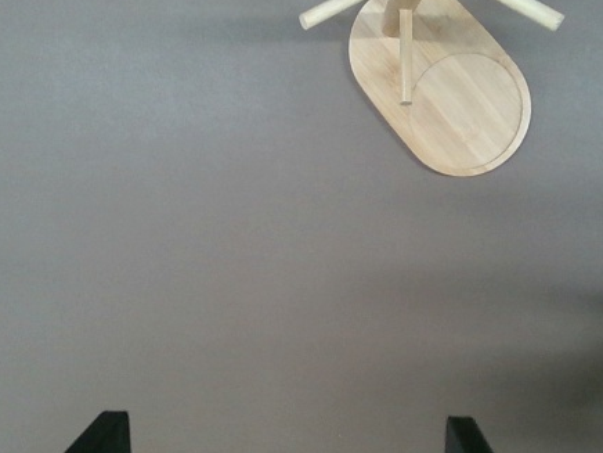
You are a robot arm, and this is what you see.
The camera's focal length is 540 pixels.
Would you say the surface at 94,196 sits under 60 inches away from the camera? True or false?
true
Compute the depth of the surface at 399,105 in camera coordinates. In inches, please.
approx. 22.3 inches
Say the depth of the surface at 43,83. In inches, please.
approx. 23.1 inches
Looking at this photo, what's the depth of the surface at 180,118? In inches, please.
approx. 23.1 inches
